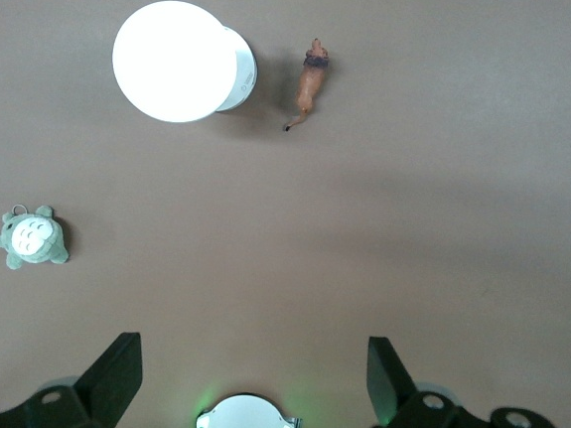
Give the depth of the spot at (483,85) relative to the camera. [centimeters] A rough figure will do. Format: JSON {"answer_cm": 59}
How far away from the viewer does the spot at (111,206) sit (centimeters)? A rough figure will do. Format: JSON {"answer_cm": 63}
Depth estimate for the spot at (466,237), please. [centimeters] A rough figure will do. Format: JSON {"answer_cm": 65}
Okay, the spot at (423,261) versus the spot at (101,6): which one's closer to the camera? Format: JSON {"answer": "spot at (101,6)"}
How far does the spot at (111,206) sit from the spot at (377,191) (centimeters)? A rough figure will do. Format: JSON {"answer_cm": 44}
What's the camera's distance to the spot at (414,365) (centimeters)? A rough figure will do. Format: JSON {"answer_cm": 72}
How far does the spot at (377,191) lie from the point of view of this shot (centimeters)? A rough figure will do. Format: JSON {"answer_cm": 63}
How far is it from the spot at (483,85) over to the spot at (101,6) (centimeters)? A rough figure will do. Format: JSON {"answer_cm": 58}
